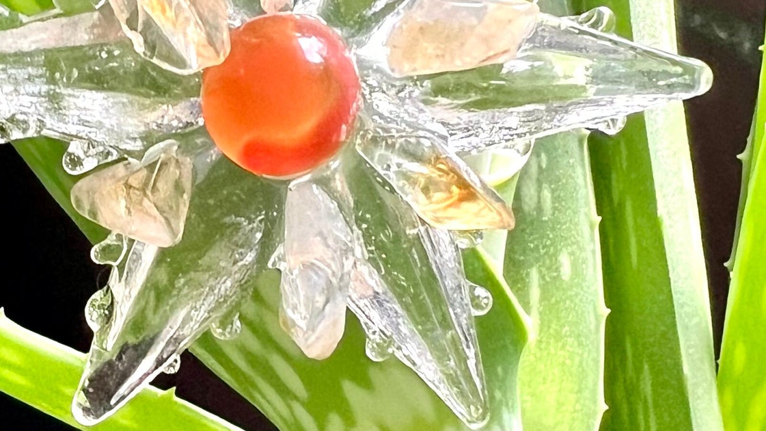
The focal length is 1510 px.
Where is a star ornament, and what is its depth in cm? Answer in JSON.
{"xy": [288, 61], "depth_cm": 13.1}
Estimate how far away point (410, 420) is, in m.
0.159
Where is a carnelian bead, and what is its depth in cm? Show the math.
Location: (281, 96)
Endpoints: (245, 168), (320, 20)
Span in pixels = sqrt((320 - 245)^2 + (168 - 20)^2) = 166 px
Physical span ≈ 1.4 cm
Distance = focal length * physical span / span in pixels = 1510 * 1.4 / 166 = 12.7 cm
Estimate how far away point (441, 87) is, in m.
0.143
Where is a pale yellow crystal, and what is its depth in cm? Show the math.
Location: (315, 269)
Endpoints: (312, 178), (316, 358)
Span in pixels = sqrt((316 - 312)^2 + (358 - 178)^2) = 180 px
Physical span ≈ 1.7 cm
Distance = focal length * physical span / span in pixels = 1510 * 1.7 / 180 = 14.3 cm
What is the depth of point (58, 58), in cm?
13.9
